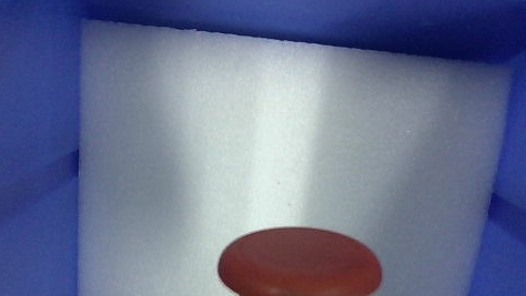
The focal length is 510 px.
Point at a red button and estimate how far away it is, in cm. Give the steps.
Pixel: (294, 272)
Endpoints: (219, 273), (381, 273)
Span in the image = 381 − 219 = 162 px
Real span ≈ 4.0 cm
Distance = focal length × real span / span in the image = 510 × 4.0 / 162 = 12.6 cm
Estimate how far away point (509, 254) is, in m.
0.20
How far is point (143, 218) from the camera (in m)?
0.22
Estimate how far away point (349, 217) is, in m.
0.22
